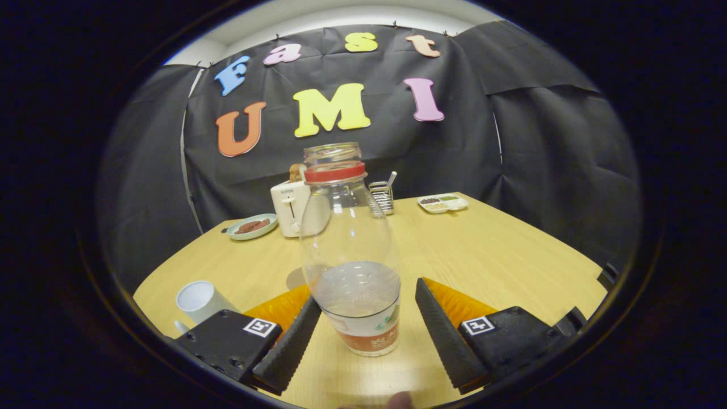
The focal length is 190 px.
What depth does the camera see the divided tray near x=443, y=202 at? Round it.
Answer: about 58 centimeters
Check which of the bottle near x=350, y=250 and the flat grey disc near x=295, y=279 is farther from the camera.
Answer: the flat grey disc
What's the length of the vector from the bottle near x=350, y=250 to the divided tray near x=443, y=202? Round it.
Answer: about 55 centimeters
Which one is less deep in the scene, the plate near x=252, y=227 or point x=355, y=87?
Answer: the plate near x=252, y=227
